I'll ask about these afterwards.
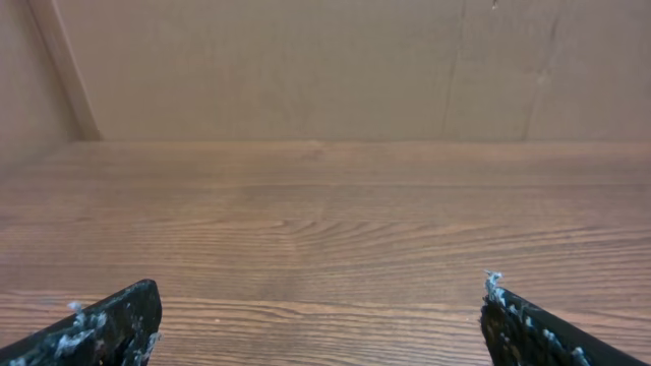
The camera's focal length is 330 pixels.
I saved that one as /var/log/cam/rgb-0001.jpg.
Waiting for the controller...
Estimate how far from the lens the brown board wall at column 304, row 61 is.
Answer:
56.2 cm
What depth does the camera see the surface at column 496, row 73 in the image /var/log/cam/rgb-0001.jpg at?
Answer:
55.0 cm
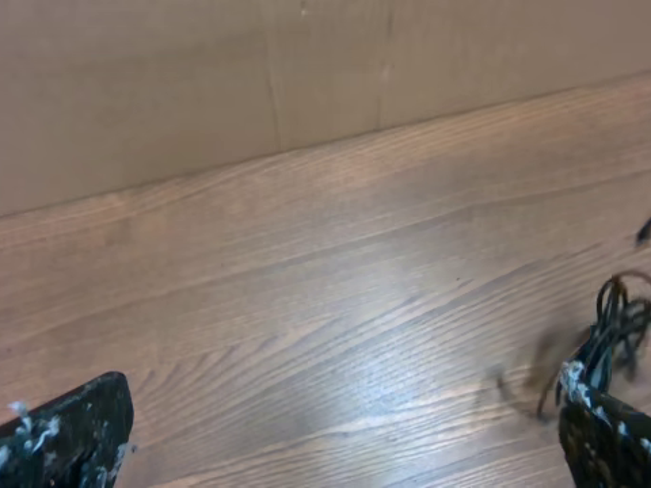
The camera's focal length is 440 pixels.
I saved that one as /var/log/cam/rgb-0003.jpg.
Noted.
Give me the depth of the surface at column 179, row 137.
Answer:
57.1 cm
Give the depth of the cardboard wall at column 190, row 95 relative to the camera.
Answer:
51.6 cm
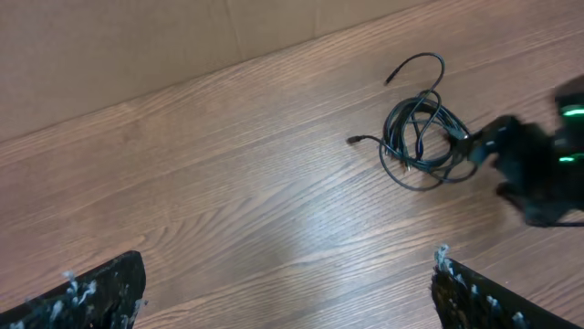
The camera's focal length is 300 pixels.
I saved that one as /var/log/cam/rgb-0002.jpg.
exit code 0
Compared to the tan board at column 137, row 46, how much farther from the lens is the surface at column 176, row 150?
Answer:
7.3 cm
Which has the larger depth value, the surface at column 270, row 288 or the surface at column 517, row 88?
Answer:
the surface at column 517, row 88
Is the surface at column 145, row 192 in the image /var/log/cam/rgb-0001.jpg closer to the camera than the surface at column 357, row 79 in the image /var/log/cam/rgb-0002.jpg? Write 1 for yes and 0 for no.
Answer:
1
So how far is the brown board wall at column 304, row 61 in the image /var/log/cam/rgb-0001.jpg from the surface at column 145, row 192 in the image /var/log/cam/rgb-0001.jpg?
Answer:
32.7 cm
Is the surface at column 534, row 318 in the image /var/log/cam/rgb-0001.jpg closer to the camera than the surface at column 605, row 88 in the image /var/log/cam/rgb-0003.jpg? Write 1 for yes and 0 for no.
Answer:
1
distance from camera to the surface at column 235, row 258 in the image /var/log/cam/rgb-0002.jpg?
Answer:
47.6 cm
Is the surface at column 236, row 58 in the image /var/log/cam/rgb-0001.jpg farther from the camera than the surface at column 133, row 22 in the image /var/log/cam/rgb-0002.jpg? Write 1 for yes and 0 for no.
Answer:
1
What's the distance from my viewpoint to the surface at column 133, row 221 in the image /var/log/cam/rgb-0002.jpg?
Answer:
49.8 cm
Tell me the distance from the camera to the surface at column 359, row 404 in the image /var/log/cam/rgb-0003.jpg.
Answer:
50.5 cm
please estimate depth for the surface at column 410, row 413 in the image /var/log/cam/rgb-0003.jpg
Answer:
49.9 cm
